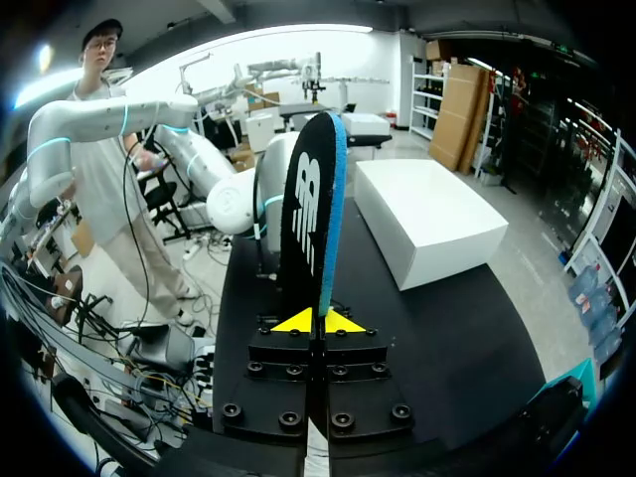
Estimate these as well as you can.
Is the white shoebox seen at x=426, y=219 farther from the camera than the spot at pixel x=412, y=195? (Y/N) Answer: N
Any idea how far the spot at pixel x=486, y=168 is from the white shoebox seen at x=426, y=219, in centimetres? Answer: 316.0 centimetres
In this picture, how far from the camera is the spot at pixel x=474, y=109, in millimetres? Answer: 1972 millimetres
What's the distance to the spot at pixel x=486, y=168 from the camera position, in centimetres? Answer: 231.5 centimetres
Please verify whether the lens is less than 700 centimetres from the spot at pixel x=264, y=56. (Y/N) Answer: Y
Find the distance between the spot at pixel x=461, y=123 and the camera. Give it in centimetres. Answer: 221.1 centimetres
